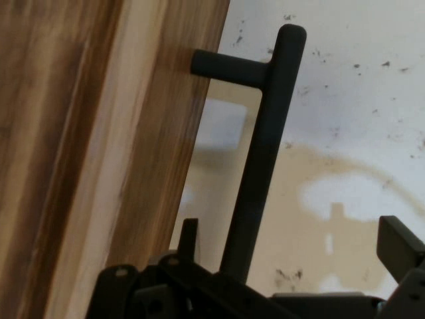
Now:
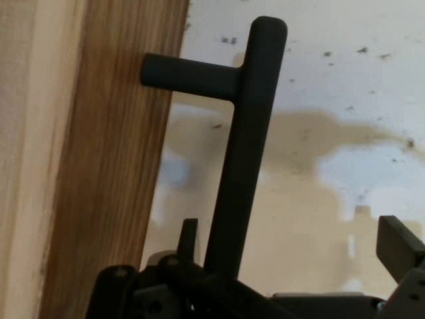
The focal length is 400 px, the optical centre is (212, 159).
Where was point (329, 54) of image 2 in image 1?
[358, 66]
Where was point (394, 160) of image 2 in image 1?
[411, 156]
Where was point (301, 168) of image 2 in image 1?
[332, 160]
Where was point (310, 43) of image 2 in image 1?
[342, 56]
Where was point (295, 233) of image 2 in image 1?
[325, 216]
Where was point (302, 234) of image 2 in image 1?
[331, 217]
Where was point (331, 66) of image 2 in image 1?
[359, 76]
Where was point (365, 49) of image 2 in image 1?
[388, 63]
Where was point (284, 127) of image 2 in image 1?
[318, 125]
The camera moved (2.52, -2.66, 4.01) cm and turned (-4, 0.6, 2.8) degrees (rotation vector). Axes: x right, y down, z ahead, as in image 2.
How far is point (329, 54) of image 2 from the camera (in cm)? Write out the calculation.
In image 1: (358, 66)
Lens distortion: small
Corrected for the turn = (358, 66) rotated by (4, -0.6, -2.8) degrees = (351, 29)
Disparity in y = 29 − 54 = -25 px
Pixels from centre = 29 − 159 = -130 px
Depth = (focal length × move down − pixels from centre × move ahead) / disparity = (400 × (-2.66) − (-130) × 4.01) / (-25) = (-1064 − (-521.3)) / (-25) = -542.7 / (-25) = 21.7 cm
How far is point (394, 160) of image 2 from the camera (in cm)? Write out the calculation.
In image 1: (411, 156)
Lens distortion: small
Corrected for the turn = (411, 156) rotated by (4, -0.6, -2.8) degrees = (405, 118)
Disparity in y = 118 − 160 = -42 px
Pixels from centre = 118 − 159 = -41 px
Depth = (focal length × move down − pixels from centre × move ahead) / disparity = (400 × (-2.66) − (-41) × 4.01) / (-42) = (-1064 − (-164.41)) / (-42) = -899.59 / (-42) = 21.4 cm
